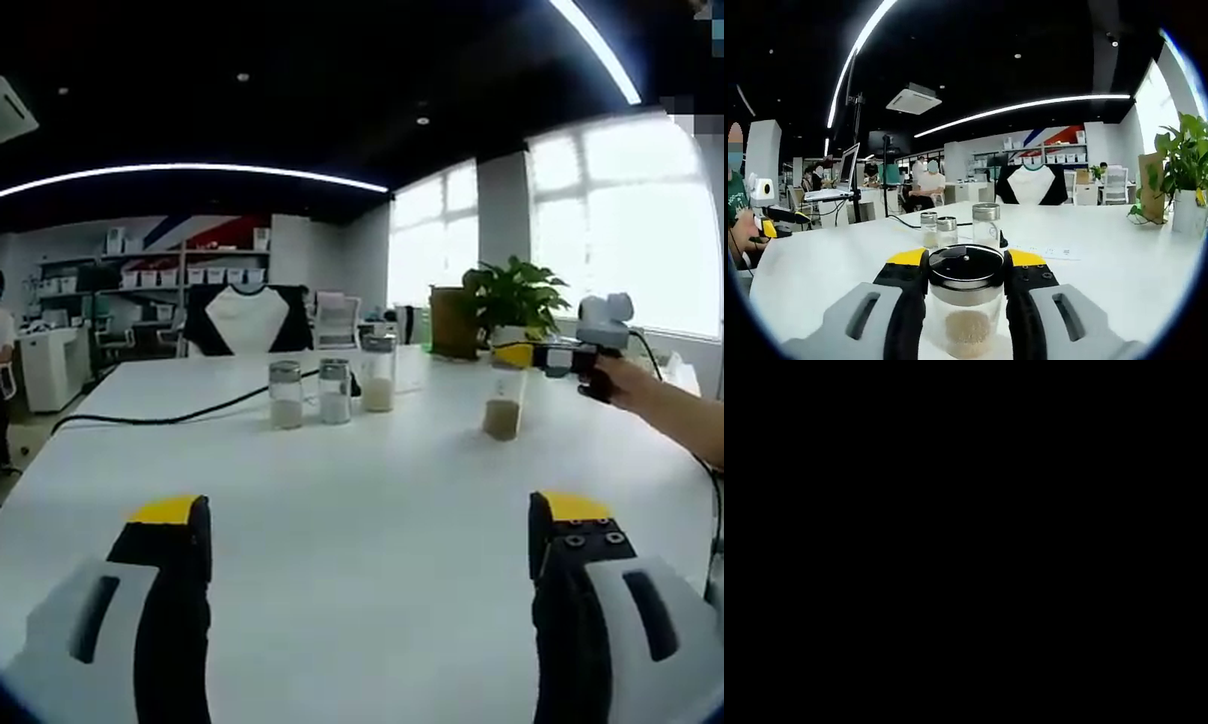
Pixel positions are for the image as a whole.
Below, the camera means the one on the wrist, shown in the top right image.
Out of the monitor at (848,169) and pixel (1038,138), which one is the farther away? pixel (1038,138)
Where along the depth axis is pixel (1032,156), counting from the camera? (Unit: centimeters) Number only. 478.9
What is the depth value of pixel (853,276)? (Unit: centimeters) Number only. 20.3
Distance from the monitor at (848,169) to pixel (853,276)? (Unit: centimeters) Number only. 65.6
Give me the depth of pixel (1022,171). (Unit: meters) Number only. 1.048
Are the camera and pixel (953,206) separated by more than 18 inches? yes
